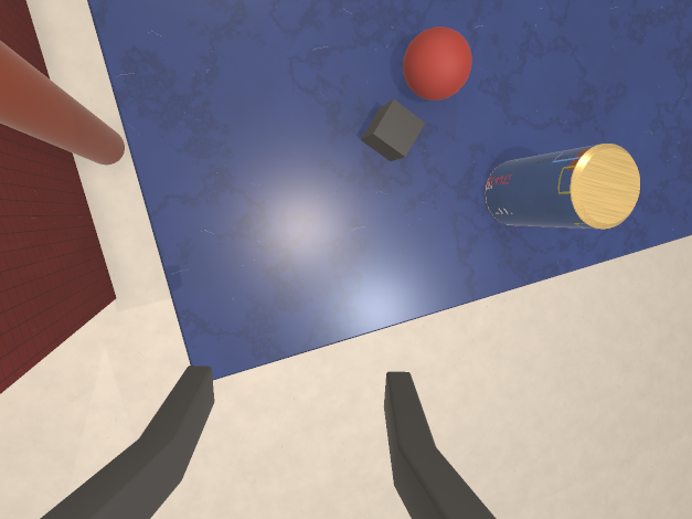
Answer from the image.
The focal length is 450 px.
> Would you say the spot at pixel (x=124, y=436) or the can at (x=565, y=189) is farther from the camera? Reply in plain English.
The spot at pixel (x=124, y=436), it's more distant.
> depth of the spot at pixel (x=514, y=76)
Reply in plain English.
Roughly 17.7 inches.
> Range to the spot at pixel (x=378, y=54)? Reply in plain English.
The spot at pixel (x=378, y=54) sits about 16.1 inches away.
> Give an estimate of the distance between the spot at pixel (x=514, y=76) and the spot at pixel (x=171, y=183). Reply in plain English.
~13.6 inches
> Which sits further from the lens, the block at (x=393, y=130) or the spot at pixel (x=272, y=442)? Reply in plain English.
The spot at pixel (x=272, y=442) is deeper.
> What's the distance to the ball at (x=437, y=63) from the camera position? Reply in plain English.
Roughly 14.4 inches from the viewpoint.
